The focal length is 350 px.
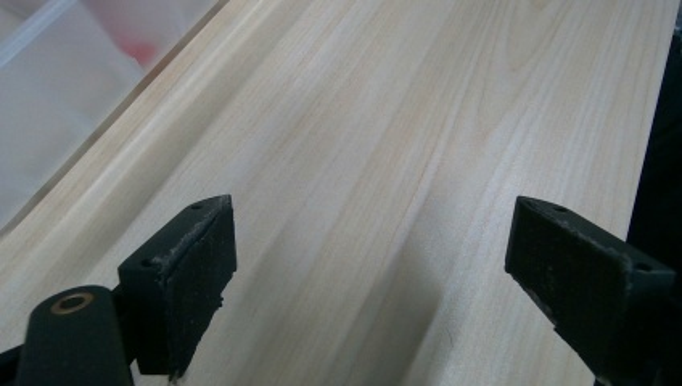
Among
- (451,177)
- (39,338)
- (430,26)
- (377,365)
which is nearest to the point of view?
(39,338)

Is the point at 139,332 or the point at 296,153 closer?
the point at 139,332

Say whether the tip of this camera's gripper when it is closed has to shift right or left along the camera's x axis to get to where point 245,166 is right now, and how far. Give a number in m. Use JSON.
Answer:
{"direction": "left", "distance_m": 0.046}

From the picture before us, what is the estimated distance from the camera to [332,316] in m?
0.120

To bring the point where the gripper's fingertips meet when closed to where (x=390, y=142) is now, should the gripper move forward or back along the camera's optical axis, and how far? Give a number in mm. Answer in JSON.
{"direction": "forward", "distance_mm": 29}

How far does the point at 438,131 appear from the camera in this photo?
146mm

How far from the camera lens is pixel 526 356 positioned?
123mm

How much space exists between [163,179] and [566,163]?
0.163 metres

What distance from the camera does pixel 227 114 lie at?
13.8 cm

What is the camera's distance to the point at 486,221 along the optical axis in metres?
0.136

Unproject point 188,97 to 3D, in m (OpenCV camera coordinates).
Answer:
(-0.061, -0.038, 0.139)

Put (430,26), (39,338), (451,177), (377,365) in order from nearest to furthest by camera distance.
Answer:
(39,338) < (377,365) < (451,177) < (430,26)

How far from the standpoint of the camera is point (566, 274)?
7.5cm

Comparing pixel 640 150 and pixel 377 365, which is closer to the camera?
pixel 377 365

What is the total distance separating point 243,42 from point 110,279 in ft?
0.345

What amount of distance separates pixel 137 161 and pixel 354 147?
0.082 meters

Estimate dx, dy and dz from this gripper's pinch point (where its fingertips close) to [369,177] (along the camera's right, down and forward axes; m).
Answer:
(0.001, -0.013, 0.023)

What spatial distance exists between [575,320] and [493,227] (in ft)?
0.214

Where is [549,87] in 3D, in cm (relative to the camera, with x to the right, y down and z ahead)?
(9.5, -4.8, 15.9)

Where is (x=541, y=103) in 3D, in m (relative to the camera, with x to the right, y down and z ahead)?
(0.090, -0.040, 0.156)

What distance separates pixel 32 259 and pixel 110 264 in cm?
2.5

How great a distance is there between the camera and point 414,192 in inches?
5.38

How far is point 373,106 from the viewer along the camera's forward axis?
0.480 ft

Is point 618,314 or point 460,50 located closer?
point 618,314

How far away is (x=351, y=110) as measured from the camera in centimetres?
14.5

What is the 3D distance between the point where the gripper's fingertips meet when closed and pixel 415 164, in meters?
0.039

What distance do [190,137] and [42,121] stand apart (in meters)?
0.044
